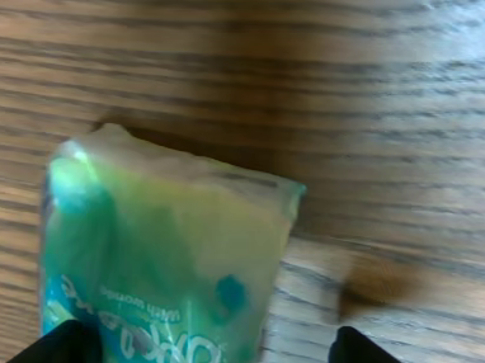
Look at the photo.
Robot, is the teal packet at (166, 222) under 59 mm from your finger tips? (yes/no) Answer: Yes.
